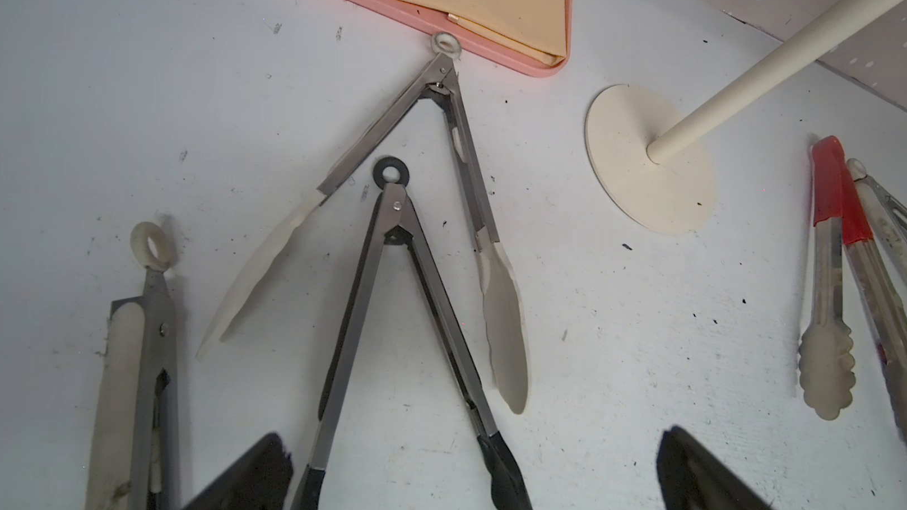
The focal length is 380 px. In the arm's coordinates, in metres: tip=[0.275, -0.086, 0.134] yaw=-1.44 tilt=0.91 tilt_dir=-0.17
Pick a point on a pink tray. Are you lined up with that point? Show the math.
Pink tray: at (419, 17)
Spot straight below the gripper: (385, 423)
Error right in the picture ≈ 0.003 m
Error up in the picture ≈ 0.265 m
Picture right, in the arm's axes = (cos(yaw), sin(yaw)) = (cos(-1.44), sin(-1.44)) = (0.130, -0.991)
Picture up, in the arm's axes = (-sin(yaw), cos(yaw)) = (0.991, 0.130)
Move = error right · picture right + error up · picture up = 0.003 · (0.130, -0.991) + 0.265 · (0.991, 0.130) = (0.263, 0.031) m
Goal = tip + move = (0.275, -0.086) + (0.263, 0.031) = (0.538, -0.055) m
Distance to move = √(0.263² + 0.031²) = 0.265 m
Lined up (within 0.02 m)? 0.265 ≥ 0.02, so no
